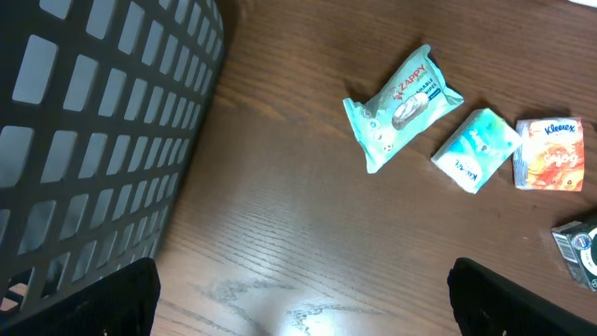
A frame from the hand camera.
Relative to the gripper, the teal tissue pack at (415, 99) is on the right.
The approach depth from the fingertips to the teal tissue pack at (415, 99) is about 22 centimeters.
